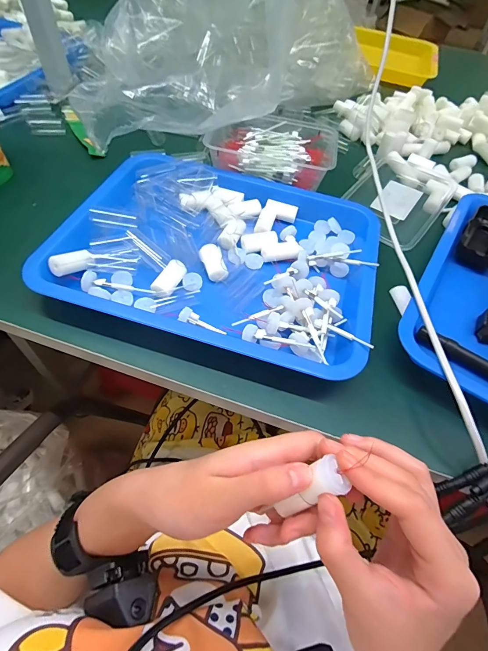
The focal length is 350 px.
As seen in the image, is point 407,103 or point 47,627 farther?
point 407,103

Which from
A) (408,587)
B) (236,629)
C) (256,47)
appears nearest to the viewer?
(408,587)

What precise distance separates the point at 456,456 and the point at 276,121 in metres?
0.466

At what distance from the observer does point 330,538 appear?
0.592ft

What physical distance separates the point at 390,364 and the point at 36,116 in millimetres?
637

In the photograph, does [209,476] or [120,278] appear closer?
[209,476]

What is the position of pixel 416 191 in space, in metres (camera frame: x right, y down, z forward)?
(0.242, -0.188, 0.488)

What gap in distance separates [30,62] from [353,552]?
0.870 meters

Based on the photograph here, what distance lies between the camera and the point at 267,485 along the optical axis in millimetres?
186

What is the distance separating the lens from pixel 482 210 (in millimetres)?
463

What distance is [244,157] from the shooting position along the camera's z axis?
44.7 cm

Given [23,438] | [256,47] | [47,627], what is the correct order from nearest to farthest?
1. [47,627]
2. [23,438]
3. [256,47]

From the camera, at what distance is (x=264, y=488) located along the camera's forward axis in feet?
0.609

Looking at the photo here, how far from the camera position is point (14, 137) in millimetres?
516

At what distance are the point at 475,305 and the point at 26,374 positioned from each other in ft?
4.079

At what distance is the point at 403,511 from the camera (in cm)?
17.6

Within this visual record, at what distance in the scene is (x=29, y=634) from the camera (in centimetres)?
20.4

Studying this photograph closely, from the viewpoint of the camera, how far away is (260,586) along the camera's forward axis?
0.328m

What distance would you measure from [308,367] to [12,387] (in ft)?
3.778

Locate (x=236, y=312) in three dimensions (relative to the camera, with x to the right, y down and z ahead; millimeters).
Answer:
(-7, -12, 346)

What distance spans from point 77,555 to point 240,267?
0.950 feet

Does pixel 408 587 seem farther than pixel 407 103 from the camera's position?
No

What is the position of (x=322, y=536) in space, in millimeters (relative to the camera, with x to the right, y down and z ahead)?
(41, 111, 183)
